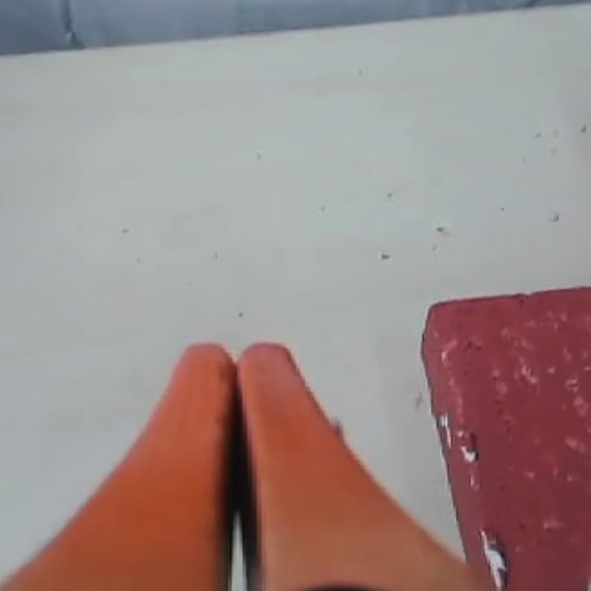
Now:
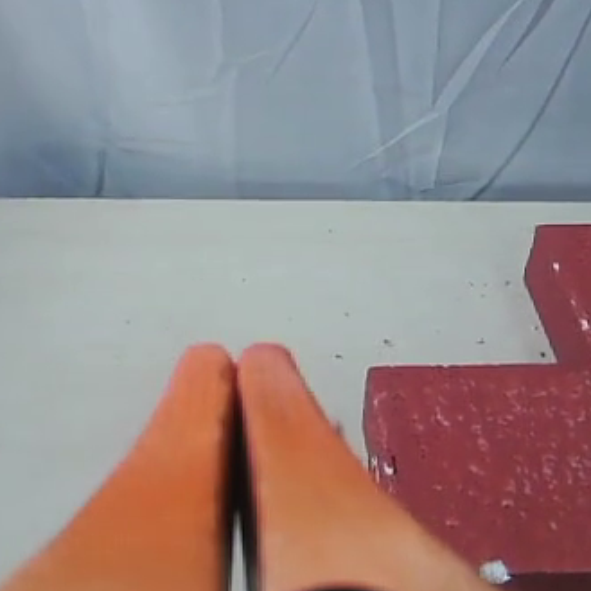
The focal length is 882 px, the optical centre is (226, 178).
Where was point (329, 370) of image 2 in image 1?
[377, 281]
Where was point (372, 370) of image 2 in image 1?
[436, 308]
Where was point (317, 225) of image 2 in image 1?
[342, 63]
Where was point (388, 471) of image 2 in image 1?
[468, 457]
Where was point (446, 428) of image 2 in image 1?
[534, 387]
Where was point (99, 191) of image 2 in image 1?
[69, 27]
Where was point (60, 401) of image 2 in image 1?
[53, 345]
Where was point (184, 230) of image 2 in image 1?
[177, 85]
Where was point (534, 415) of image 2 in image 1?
out of view
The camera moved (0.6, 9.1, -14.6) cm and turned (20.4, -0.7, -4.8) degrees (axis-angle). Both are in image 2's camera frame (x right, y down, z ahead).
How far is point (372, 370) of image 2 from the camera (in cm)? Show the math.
Match in image 1: (436, 308)
Lens distortion: small
Corrected for the turn = (436, 308) rotated by (-20.4, 0.7, 4.8) degrees = (449, 685)
Disparity in y = 685 - 370 = 315 px
Pixels from centre = 685 - 178 = 507 px
Depth = (focal length * move down - pixels from centre * move ahead) / disparity = (882 * 9.1 - 507 * (-14.6)) / 315 = (8026.2 - (-7402.2)) / 315 = 15428.4 / 315 = 49.0 cm
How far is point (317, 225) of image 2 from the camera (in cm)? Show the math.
Match in image 1: (342, 63)
Lens distortion: small
Corrected for the turn = (342, 63) rotated by (-20.4, 0.7, 4.8) degrees = (351, 392)
Disparity in y = 392 - 225 = 167 px
Pixels from centre = 392 - 178 = 214 px
Depth = (focal length * move down - pixels from centre * move ahead) / disparity = (882 * 9.1 - 214 * (-14.6)) / 167 = (8026.2 - (-3124.4)) / 167 = 11150.6 / 167 = 66.8 cm
